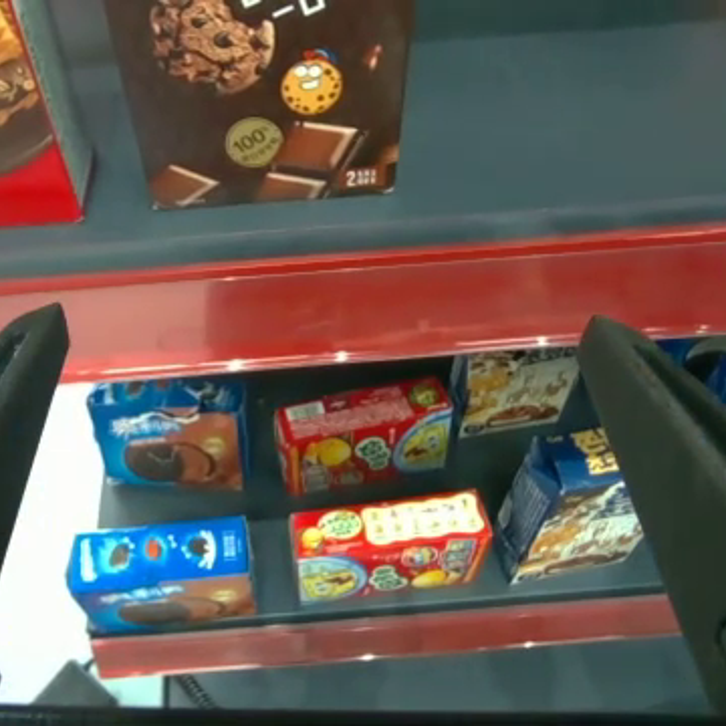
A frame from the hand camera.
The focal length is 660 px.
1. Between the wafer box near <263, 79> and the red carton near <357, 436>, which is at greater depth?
the red carton
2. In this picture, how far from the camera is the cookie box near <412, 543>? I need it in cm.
about 45.5 cm
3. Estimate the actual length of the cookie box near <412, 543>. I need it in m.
about 0.135 m
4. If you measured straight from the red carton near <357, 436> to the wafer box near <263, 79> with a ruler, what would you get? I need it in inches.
about 14.5 in
